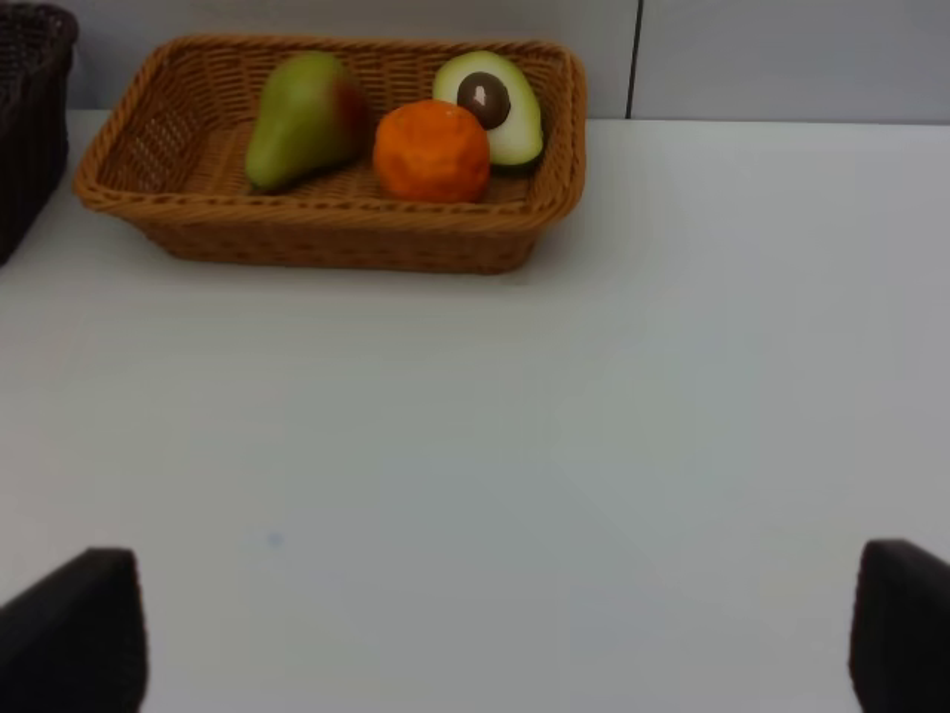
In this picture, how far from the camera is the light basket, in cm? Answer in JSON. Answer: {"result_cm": 53.3}
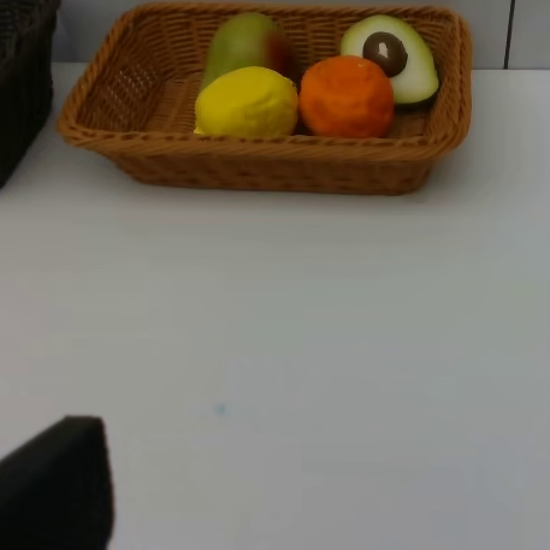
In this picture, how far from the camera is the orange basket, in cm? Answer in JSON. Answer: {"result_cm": 50.3}
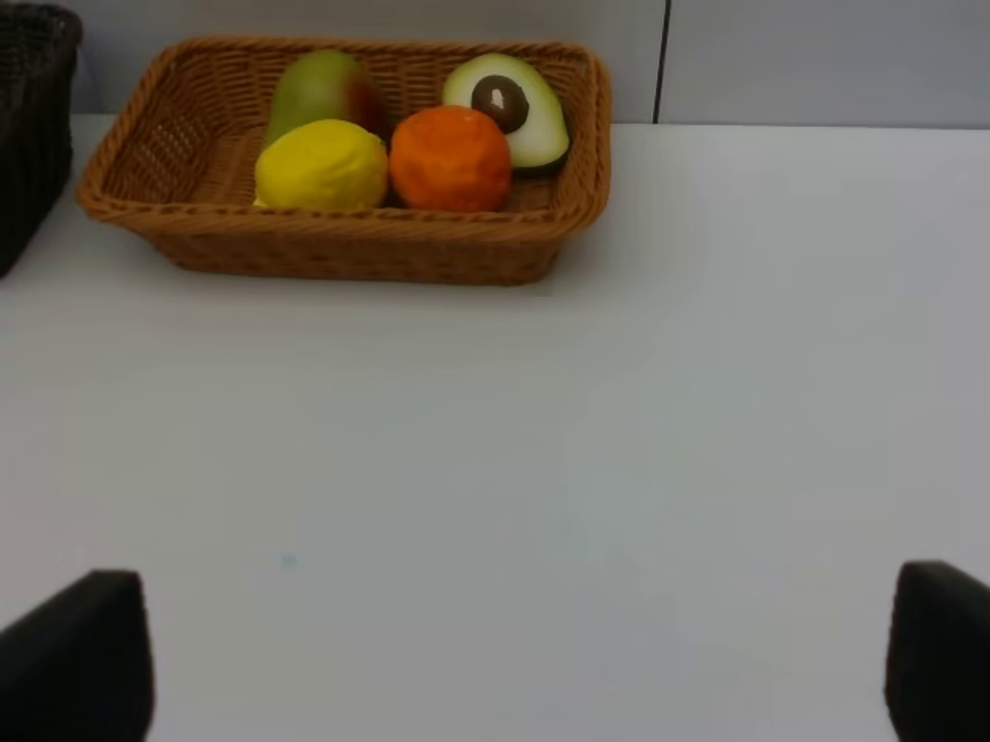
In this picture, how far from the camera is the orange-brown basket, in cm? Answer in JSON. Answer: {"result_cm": 52.8}
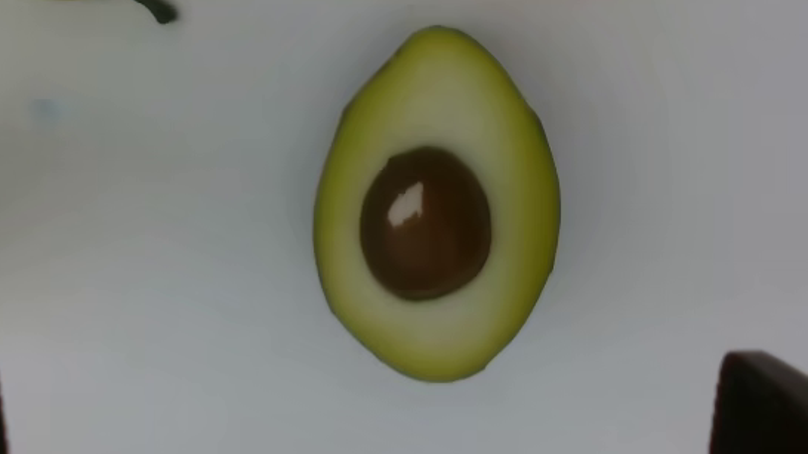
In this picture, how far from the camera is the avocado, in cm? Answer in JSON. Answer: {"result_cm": 22.7}
